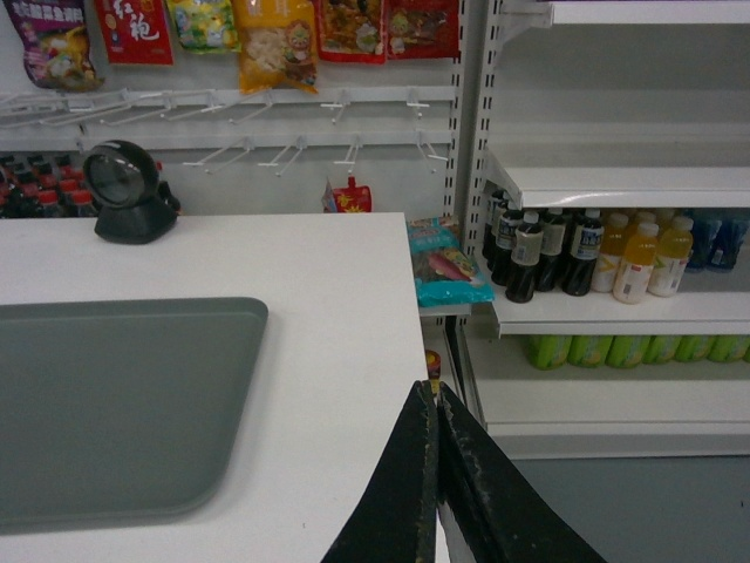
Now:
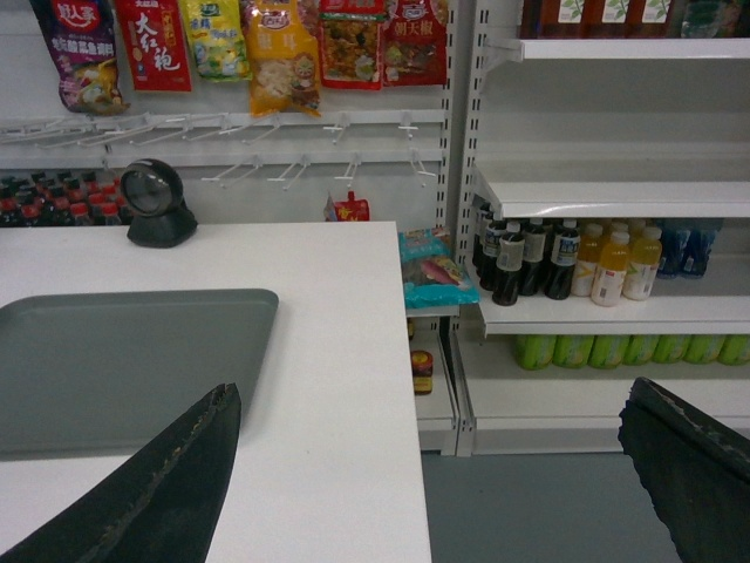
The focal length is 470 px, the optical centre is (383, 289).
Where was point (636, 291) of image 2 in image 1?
[663, 287]
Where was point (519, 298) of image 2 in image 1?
[535, 294]
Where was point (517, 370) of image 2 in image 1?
[529, 369]
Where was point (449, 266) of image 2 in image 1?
[459, 260]
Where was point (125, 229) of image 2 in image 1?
[93, 222]
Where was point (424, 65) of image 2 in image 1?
[434, 35]
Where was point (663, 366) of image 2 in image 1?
[686, 365]
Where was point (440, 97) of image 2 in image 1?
[450, 73]
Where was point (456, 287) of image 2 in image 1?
[468, 284]
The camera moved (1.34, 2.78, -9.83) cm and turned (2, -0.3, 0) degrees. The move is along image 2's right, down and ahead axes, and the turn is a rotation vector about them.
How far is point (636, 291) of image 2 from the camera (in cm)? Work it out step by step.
Same point in image 1: (663, 287)
Lens distortion: small
With the camera's turn undone = (663, 287) rotated by (-2, 0.3, 0) degrees = (666, 303)
Disparity in x = 666 − 636 = 30 px
Pixels from centre = 666 − 383 = 283 px
Depth = (focal length × move right − pixels from centre × move ahead) ÷ disparity = (470 × 1.34 − 283 × (-9.83)) ÷ 30 = (629.8 − (-2781.89)) ÷ 30 = 3411.69 ÷ 30 = 113.7 cm
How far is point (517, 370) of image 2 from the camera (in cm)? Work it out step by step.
Same point in image 1: (529, 369)
Lens distortion: small
With the camera's turn undone = (529, 369) rotated by (-2, 0.3, 0) degrees = (533, 386)
Disparity in x = 533 − 517 = 16 px
Pixels from centre = 533 − 383 = 150 px
Depth = (focal length × move right − pixels from centre × move ahead) ÷ disparity = (470 × 1.34 − 150 × (-9.83)) ÷ 16 = (629.8 − (-1474.5)) ÷ 16 = 2104.3 ÷ 16 = 131.5 cm
